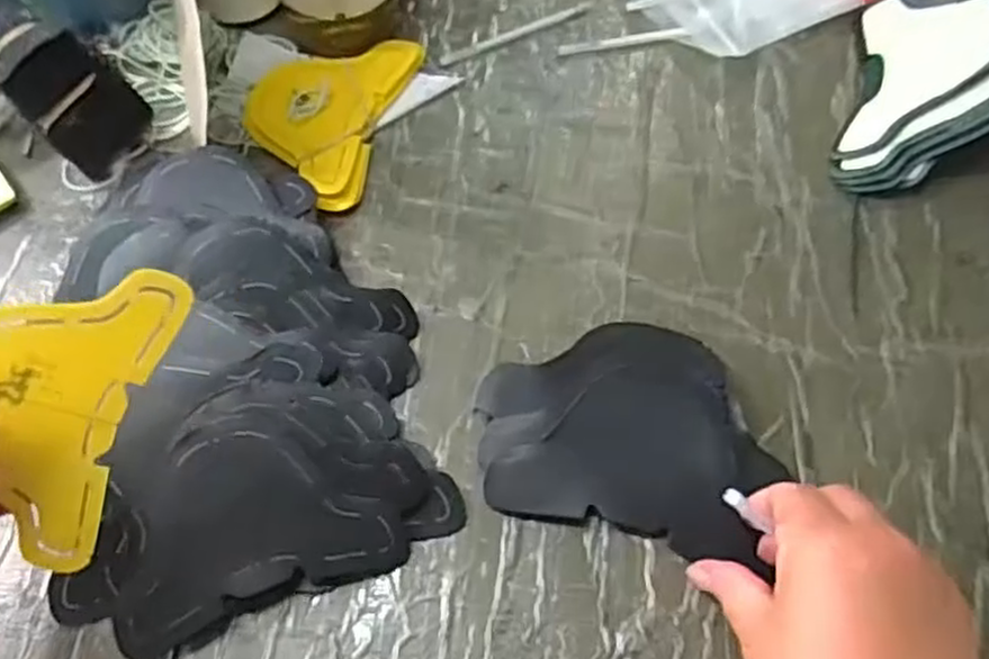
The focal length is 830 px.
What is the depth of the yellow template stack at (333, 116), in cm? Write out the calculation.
Edges: (401, 40), (324, 212)
Physical span ≈ 12.1 cm
Span in pixels = √((401 − 324)² + (212 − 40)²) = 188 px
Depth = focal length × physical span ÷ span in pixels = 830 × 12.1 ÷ 188 = 53.4 cm
